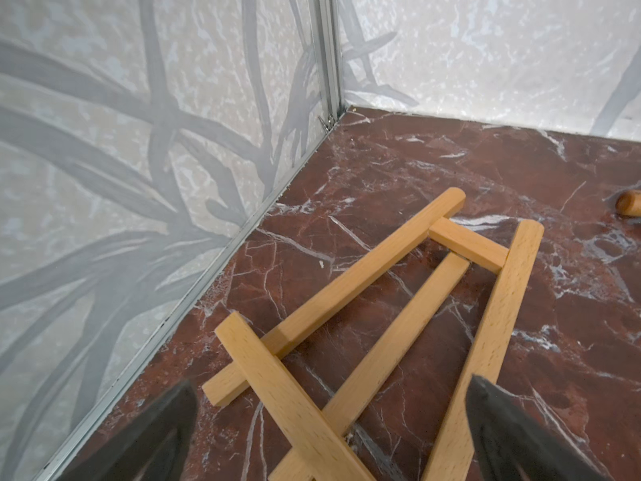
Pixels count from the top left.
- So is the crossbar located at (275, 383) further from the camera than 9cm, would you say?
- Yes.
- So is the table located at (591, 333) further from the camera than 9.8cm, would you say?
- Yes.
- So is the small easel located at (400, 333) further from the camera than 30cm, would you say?
- No.
- So is point (554, 56) further from the camera than 55cm, would you say?
- No.
- So is point (398, 454) further from the camera than 40cm, would you say?
- No.
